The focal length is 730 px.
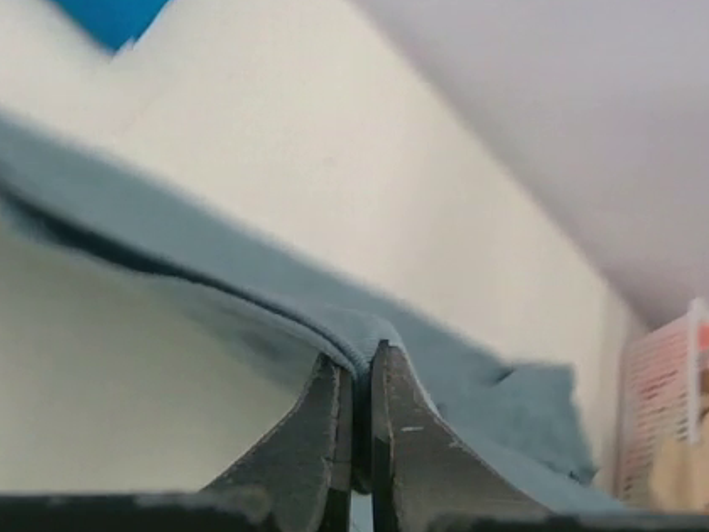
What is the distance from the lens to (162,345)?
45.4 cm

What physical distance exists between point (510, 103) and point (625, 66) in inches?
4.65

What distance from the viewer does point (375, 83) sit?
680mm

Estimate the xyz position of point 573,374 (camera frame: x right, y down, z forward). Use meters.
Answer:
(0.227, 0.112, 0.750)

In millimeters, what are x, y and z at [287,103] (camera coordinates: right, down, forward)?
(-53, -129, 588)

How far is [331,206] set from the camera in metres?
0.59

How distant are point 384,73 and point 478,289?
22.6 centimetres

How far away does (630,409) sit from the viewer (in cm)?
84.0

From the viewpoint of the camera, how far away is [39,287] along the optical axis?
1.346 ft

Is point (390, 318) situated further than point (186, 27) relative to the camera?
Yes

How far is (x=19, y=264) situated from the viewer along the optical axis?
406mm

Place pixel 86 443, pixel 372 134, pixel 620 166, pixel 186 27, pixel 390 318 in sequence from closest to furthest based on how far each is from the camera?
pixel 86 443, pixel 186 27, pixel 390 318, pixel 372 134, pixel 620 166

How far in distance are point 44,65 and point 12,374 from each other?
18.8 centimetres

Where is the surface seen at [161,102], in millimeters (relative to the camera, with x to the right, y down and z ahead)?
(-131, -111, 502)

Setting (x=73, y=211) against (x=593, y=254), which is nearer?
(x=73, y=211)

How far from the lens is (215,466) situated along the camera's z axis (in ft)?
1.50

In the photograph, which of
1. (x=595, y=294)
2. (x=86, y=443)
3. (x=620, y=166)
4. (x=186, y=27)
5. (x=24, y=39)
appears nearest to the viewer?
(x=86, y=443)

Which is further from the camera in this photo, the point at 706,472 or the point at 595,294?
the point at 595,294

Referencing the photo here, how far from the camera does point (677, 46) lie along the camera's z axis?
655 millimetres

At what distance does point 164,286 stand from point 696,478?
0.63 meters

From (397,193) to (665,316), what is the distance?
506mm

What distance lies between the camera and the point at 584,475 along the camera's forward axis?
74.8cm

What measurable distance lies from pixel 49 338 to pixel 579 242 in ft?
2.17
